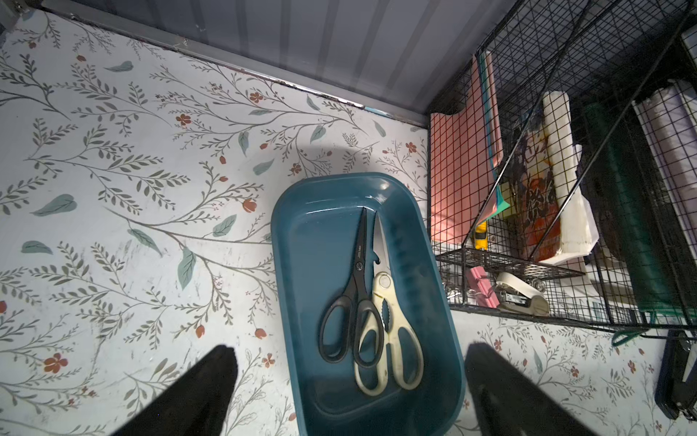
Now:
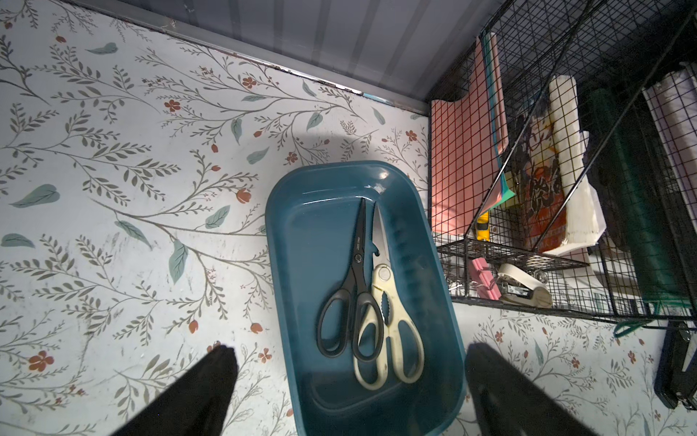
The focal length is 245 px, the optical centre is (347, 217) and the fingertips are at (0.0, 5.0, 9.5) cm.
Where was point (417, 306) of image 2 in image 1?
[417, 314]
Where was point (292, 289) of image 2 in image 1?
[295, 295]
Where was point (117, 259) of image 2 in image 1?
[128, 266]
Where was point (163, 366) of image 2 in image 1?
[170, 369]
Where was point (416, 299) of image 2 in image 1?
[416, 306]
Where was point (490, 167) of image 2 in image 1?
[486, 179]
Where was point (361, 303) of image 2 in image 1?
[361, 310]
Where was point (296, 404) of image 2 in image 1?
[299, 408]
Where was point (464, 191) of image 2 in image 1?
[462, 202]
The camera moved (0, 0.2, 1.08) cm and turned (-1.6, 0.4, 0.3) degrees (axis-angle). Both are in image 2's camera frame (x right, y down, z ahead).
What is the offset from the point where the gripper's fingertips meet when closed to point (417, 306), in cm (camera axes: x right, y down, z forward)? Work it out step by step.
Match in image 1: (417, 314)
Lens distortion: small
With the camera's turn undone = (417, 314) rotated by (1.6, -0.4, -0.3) degrees = (415, 306)
Parallax in x = 415 - 417 = -2 px, too small to triangulate
Depth by eye ≈ 28.9 cm
Right of the camera ≈ 8.2 cm
Down from the camera ≈ 9.9 cm
Offset = (right, down, depth) - fingertips = (8.2, 9.9, 28.9) - (0.0, 5.0, 9.5) = (8.2, 4.9, 19.4) cm
Would the fingertips close on that exact spot? no
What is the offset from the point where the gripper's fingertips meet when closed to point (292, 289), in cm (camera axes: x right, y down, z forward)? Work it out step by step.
Match in image 1: (295, 295)
Lens distortion: small
With the camera's turn undone = (295, 295) rotated by (1.6, -0.4, -0.3) degrees = (294, 288)
Parallax in x = 294 - 292 = 2 px, too small to triangulate
Depth by eye ≈ 26.6 cm
Right of the camera ≈ -6.1 cm
Down from the camera ≈ 7.3 cm
Offset = (right, down, depth) - fingertips = (-6.1, 7.3, 26.6) - (0.0, 5.0, 9.5) = (-6.1, 2.3, 17.1) cm
Would the fingertips close on that exact spot? no
